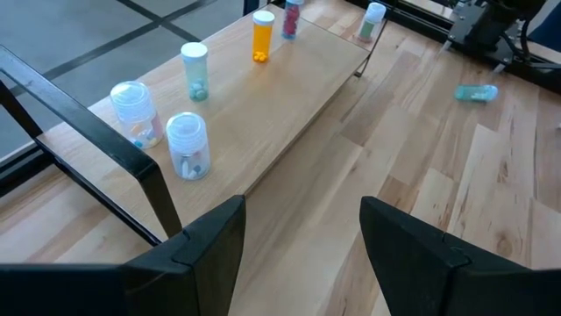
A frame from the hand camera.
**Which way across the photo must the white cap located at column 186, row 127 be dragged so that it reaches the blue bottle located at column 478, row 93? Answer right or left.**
right

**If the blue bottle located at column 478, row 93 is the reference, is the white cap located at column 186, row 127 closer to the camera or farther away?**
closer

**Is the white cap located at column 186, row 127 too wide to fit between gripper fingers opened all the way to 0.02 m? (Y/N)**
Y

